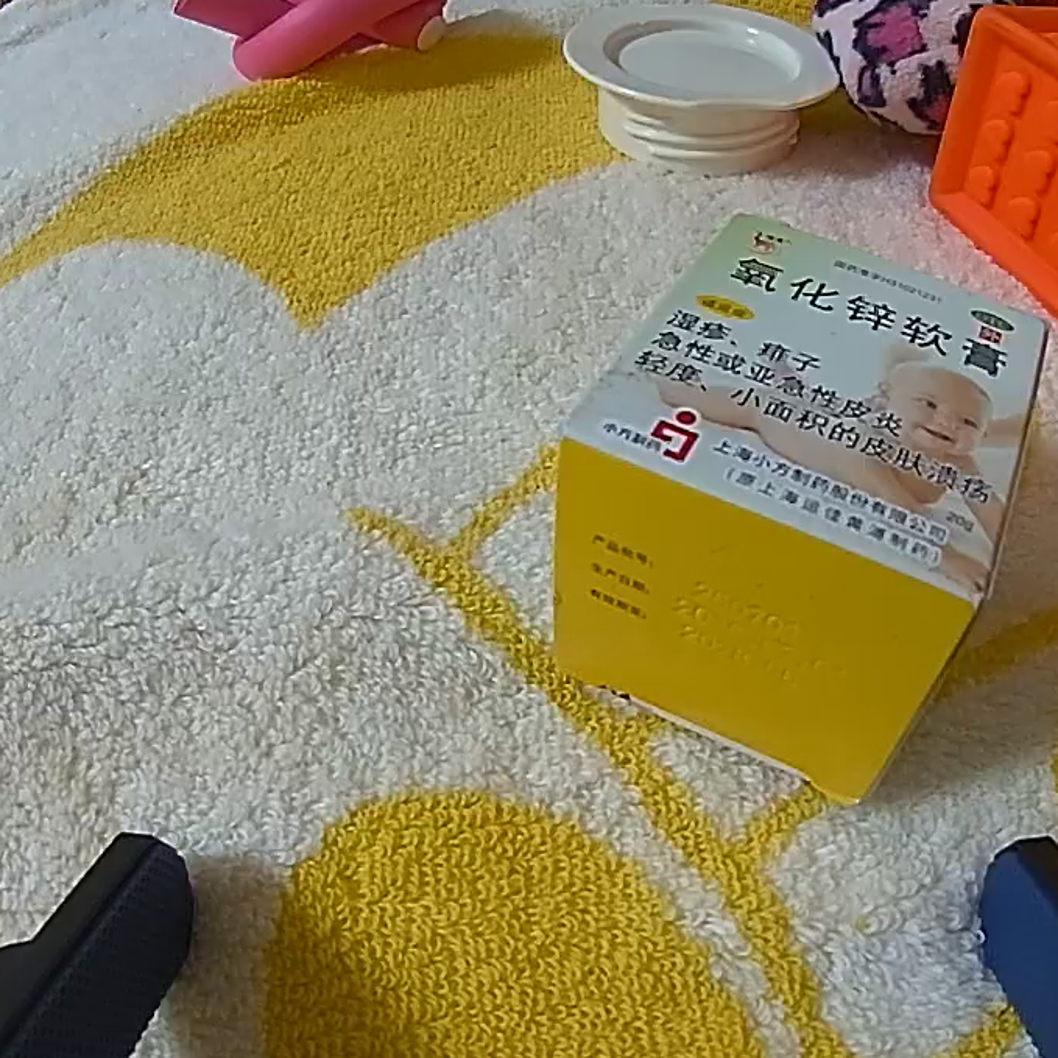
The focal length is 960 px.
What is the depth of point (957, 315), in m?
0.108
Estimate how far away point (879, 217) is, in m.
0.197
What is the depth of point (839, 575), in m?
0.089
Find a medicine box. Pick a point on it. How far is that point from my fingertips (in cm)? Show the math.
Where the fingertips would meet: at (584, 817), depth ≈ 13.1 cm
Medicine box: at (792, 502), depth ≈ 8.9 cm
Ahead = object depth − fingertip depth = 8.9 − 13.1 = -4.2 cm
Right of the fingertips ≈ 2.0 cm
Down from the fingertips ≈ -4.1 cm
Total distance = √(ahead² + right² + down²) = √((-4.2)² + 2.0² + (-4.1)²) = 6.2 cm
